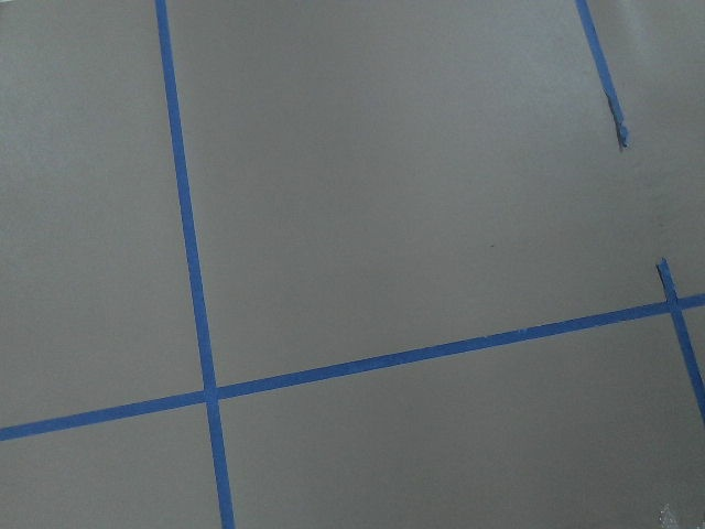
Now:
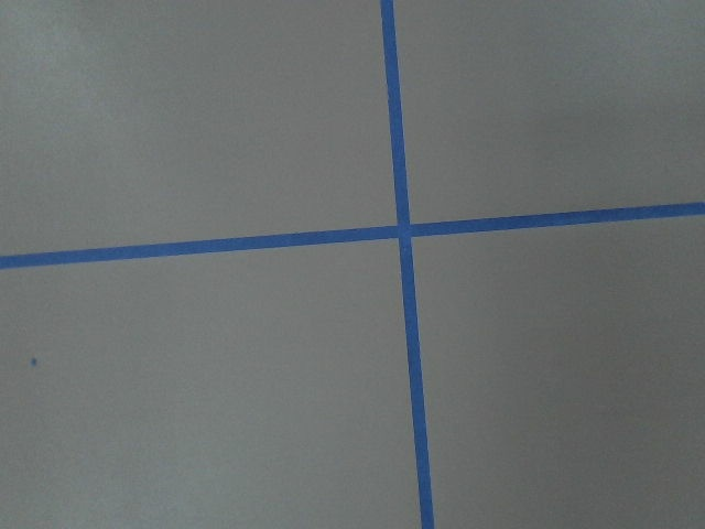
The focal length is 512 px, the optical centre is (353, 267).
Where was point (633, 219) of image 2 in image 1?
[423, 360]
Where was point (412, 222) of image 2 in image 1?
[218, 385]
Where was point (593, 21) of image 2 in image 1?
[364, 190]
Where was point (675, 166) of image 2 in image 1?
[453, 307]
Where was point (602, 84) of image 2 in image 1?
[378, 242]
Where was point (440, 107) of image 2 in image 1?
[236, 277]
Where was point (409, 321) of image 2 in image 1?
[221, 484]
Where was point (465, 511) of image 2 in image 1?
out of view
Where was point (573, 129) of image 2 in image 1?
[357, 284]
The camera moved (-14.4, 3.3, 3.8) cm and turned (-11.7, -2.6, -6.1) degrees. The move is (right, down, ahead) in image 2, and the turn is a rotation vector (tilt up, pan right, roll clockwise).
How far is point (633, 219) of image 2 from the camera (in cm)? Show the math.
Match in image 1: (423, 360)
Lens distortion: small
Without the rotation = (423, 360) rotated by (11.7, 2.6, 6.1) degrees = (441, 263)
Disparity in x = 441 - 633 = -192 px
Pixels from centre = 441 - 353 = 88 px
Depth = (focal length × move right - pixels from centre × move ahead) / disparity = (512 × (-14.4) - 88 × 3.8) / (-192) = (-7372.8 - 334.4) / (-192) = -7707.2 / (-192) = 40.1 cm
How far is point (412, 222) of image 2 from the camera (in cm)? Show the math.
Match in image 1: (218, 385)
Lens distortion: small
Without the rotation = (218, 385) rotated by (11.7, 2.6, 6.1) degrees = (239, 265)
Disparity in x = 239 - 412 = -173 px
Pixels from centre = 239 - 353 = -114 px
Depth = (focal length × move right - pixels from centre × move ahead) / disparity = (512 × (-14.4) - (-114) × 3.8) / (-173) = (-7372.8 - (-433.2)) / (-173) = -6939.6 / (-173) = 40.1 cm
